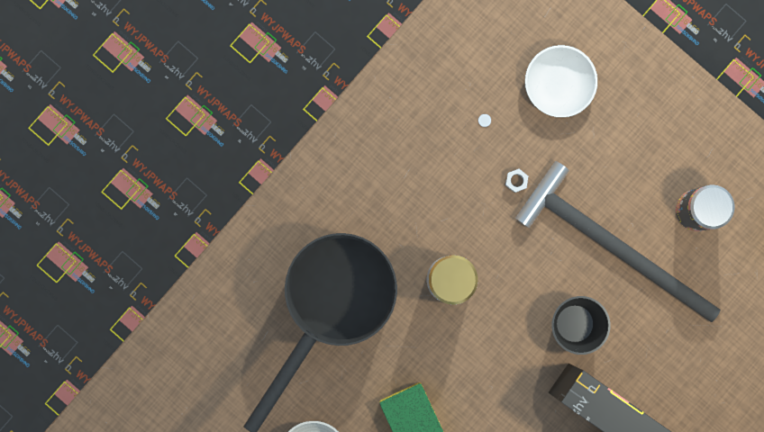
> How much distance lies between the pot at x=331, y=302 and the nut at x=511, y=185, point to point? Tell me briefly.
I'd say 33 cm.
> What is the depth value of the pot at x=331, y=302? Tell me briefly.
About 237 cm from the camera.
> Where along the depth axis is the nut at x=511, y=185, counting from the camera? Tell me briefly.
236 cm or so.
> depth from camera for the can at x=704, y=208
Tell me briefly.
It's 226 cm away.
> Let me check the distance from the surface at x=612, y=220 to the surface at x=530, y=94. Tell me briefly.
roughly 24 cm
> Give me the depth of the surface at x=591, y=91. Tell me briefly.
I'd estimate 236 cm.
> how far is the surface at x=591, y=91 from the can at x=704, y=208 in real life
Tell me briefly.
That's roughly 26 cm.
